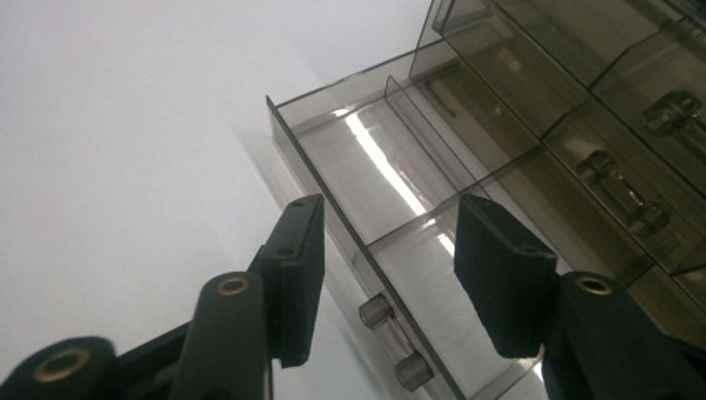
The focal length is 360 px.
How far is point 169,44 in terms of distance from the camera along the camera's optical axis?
205 millimetres

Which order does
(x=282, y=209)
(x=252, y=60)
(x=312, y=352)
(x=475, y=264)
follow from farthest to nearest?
(x=252, y=60), (x=282, y=209), (x=312, y=352), (x=475, y=264)

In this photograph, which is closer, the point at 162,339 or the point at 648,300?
the point at 162,339

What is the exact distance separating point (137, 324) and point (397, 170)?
0.133m

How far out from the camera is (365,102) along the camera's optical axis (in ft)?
0.667

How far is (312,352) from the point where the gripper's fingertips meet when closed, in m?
0.069

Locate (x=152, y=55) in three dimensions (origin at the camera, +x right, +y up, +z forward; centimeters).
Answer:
(-11.1, 8.0, 20.0)

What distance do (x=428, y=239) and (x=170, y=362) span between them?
13.0cm

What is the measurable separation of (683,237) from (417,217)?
0.322 feet

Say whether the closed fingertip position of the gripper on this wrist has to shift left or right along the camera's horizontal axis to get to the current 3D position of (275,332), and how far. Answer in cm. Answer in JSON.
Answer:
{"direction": "left", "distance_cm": 2.4}

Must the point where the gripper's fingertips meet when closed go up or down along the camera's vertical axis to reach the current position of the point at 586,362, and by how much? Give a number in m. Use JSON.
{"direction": "down", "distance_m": 0.018}

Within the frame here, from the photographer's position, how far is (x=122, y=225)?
0.158 m

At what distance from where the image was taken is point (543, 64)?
139 millimetres

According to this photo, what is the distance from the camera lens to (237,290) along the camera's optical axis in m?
0.065

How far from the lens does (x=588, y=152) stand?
13.9 cm

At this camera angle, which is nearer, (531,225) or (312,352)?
(312,352)

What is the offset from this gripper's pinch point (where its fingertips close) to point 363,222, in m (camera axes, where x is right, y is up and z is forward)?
(-0.004, -0.004, 0.060)

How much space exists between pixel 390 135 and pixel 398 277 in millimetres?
77

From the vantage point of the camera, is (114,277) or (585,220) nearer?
(114,277)

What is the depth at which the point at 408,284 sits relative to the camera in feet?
0.532

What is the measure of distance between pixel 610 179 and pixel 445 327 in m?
0.087

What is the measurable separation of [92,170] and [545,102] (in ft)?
0.662

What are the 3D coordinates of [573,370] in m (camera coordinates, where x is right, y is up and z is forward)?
(0.038, -0.029, 0.061)

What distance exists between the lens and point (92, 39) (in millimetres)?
200

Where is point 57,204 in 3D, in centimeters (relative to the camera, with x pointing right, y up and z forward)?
(-13.0, -0.2, 15.8)

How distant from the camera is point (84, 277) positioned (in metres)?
0.147

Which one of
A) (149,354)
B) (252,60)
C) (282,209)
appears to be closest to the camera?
(149,354)
